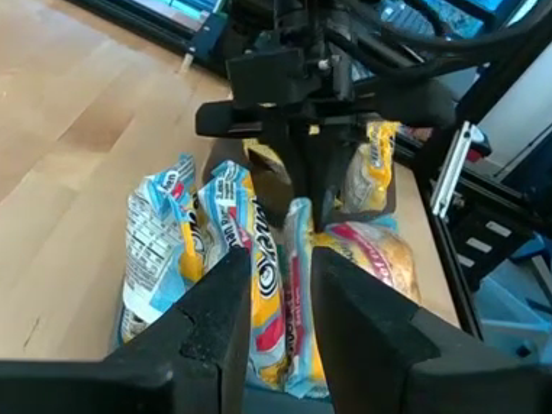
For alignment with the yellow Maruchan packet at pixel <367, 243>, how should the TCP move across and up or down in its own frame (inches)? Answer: Move the gripper 2.9 in right and 3.3 in down.
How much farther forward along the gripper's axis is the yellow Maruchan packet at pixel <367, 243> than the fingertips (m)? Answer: 0.171 m along the approach axis.
